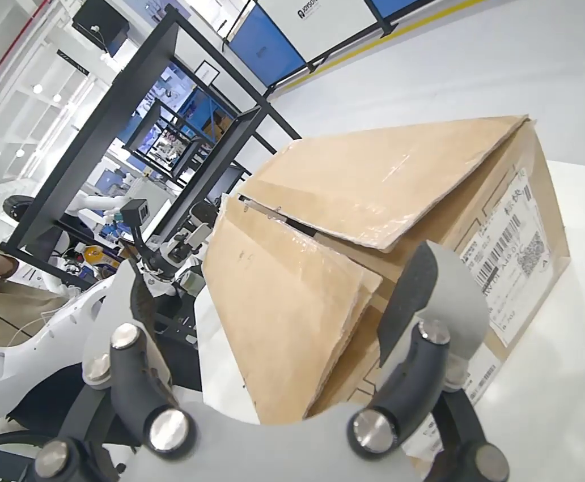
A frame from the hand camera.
Guess how far pixel <385, 183> is from the lens.
Options: 7.6 inches | 16.1 inches | 3.6 inches

7.6 inches

Guess how far pixel <386, 99> is from the lens.
Options: 575.1 inches | 73.9 inches | 146.4 inches | 290.1 inches

73.9 inches

Guess how far pixel <138, 94> is from the lens.
Options: 45.0 inches | 32.0 inches | 22.7 inches | 63.3 inches

32.0 inches

Guess how far pixel <451, 315> is from the lens.
Options: 6.4 inches | 3.1 inches

3.1 inches

Guess how far pixel <520, 7> is from the lens.
Options: 53.4 inches | 79.5 inches

53.4 inches

Guess how far pixel <479, 241> is from the lens.
Options: 6.3 inches | 3.1 inches

6.3 inches

I'd like to know the distance between pixel <138, 94> and pixel <451, 315>.
Options: 25.8 inches | 63.4 inches | 40.4 inches | 16.4 inches

40.4 inches

Where along the depth axis is pixel <312, 312>, counting from the camera?
Options: 6.9 inches | 3.8 inches

6.9 inches

